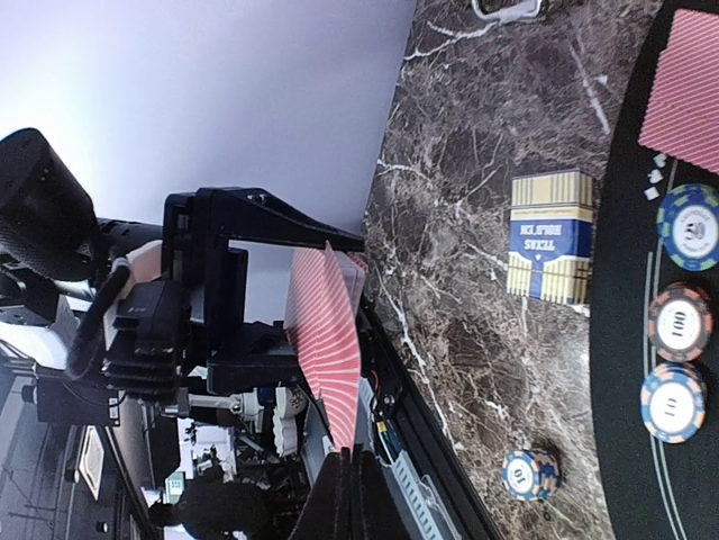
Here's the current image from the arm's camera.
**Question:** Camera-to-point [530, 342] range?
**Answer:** In camera coordinates, point [530, 342] has a depth of 27.6 centimeters.

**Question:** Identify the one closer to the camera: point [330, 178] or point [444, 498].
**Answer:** In the depth comparison of point [330, 178] and point [444, 498], the closer one is point [444, 498].

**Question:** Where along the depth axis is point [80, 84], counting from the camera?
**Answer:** The distance from the camera to point [80, 84] is 41.8 centimeters.

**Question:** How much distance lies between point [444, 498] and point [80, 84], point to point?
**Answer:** Going straight from point [444, 498] to point [80, 84] covers 71.2 centimeters.

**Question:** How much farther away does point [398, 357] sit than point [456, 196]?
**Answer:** Along the optical axis, point [398, 357] is offset behind point [456, 196] by 10.3 centimeters.

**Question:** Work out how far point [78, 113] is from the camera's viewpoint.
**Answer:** Judging by eye, point [78, 113] is 43.7 centimeters from the camera.

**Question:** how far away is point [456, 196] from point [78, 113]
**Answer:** The direct distance between point [78, 113] and point [456, 196] works out to 53.5 centimeters.

